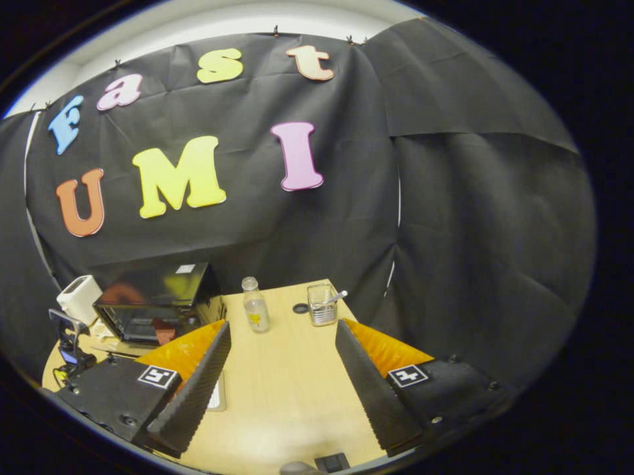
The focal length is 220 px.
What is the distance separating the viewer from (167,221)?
62.0cm

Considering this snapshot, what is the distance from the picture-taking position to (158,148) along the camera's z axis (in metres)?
0.530

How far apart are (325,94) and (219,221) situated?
69.9 cm

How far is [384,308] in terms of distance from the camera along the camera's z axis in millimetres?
1028

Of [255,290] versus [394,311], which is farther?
[394,311]

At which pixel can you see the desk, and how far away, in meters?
(284, 389), 0.344 meters

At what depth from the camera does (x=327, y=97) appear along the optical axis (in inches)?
25.41

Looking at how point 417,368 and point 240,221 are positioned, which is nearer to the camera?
point 417,368

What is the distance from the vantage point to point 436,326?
26.33 inches

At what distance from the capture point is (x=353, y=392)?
0.330 m

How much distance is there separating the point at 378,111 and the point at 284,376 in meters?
1.066

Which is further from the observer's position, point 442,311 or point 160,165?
point 442,311

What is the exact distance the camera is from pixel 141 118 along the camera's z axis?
1.475 ft

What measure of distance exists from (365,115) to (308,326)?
89.3 centimetres

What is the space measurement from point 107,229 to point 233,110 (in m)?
0.716

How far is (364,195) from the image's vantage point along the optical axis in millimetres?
821

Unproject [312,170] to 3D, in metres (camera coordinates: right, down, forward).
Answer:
(-0.008, -0.274, 0.727)

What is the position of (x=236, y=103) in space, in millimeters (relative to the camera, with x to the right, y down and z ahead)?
(-259, -555, 572)
